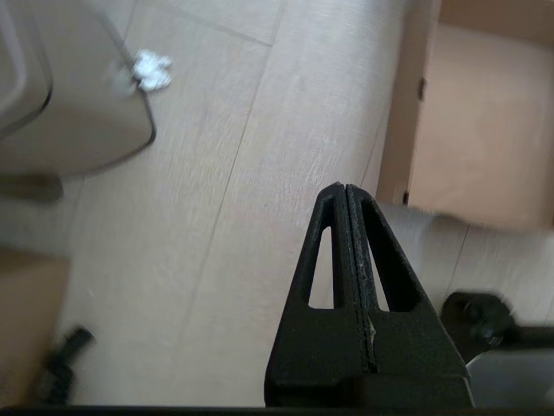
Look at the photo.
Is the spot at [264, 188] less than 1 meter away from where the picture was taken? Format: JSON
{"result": true}
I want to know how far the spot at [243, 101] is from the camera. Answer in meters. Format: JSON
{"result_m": 0.619}
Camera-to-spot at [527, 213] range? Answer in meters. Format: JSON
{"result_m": 0.648}
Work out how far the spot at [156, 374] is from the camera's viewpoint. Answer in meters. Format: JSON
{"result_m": 0.644}
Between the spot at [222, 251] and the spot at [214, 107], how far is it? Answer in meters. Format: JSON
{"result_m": 0.234}
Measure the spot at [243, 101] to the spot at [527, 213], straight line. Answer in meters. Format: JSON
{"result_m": 0.546}
